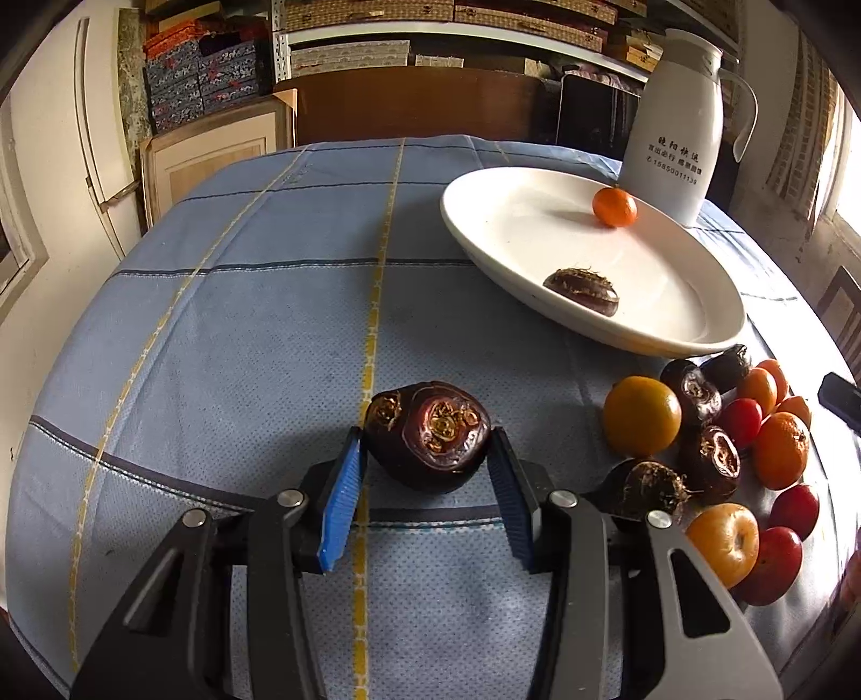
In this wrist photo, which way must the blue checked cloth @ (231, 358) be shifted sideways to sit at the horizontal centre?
right

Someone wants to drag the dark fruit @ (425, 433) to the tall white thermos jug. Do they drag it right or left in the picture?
right

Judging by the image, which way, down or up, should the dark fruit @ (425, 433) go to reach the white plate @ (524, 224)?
up

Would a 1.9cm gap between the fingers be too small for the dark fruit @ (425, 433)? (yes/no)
Yes.

